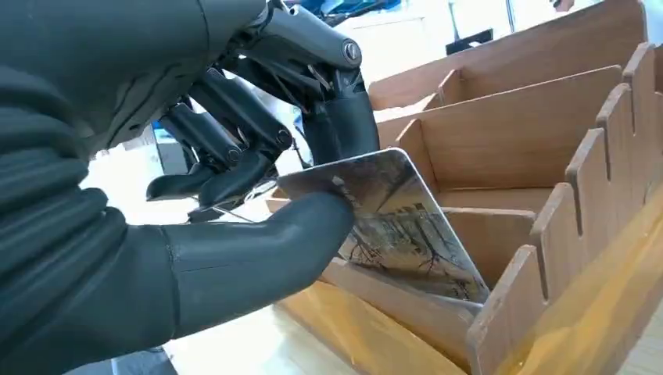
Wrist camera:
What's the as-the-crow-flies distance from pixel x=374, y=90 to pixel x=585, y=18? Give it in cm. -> ~16.2 cm
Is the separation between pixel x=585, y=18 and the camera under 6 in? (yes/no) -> no
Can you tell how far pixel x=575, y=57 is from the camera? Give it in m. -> ~0.210 m
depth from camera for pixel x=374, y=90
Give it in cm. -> ~31.7 cm
